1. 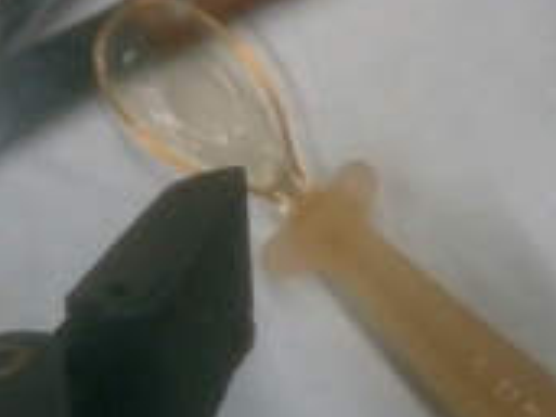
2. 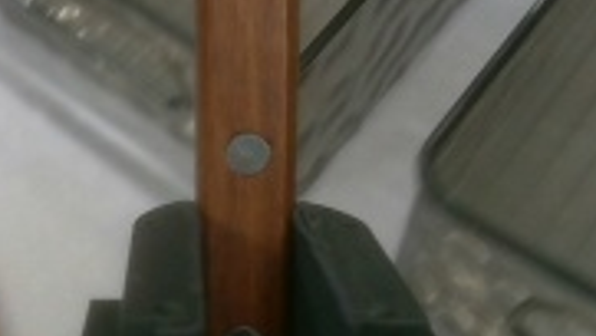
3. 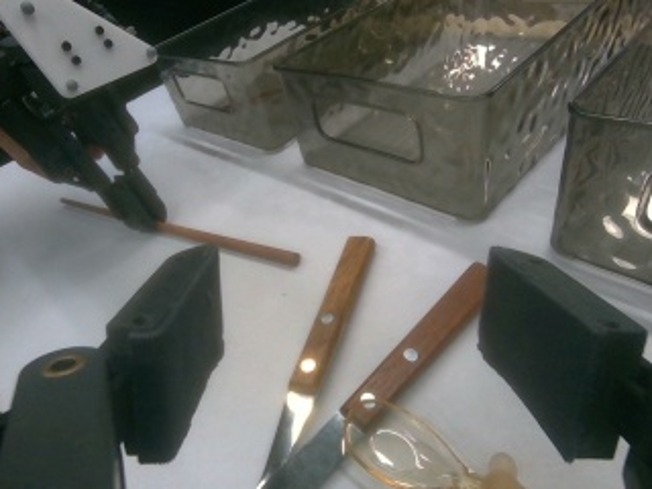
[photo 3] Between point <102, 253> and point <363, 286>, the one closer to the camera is point <363, 286>.
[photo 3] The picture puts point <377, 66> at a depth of 36.8 centimetres.
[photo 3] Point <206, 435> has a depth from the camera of 19.1 centimetres.
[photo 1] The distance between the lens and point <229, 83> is 15.1 centimetres.
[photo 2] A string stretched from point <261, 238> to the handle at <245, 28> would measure 2.5 centimetres.
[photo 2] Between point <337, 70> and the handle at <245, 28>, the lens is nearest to the handle at <245, 28>.
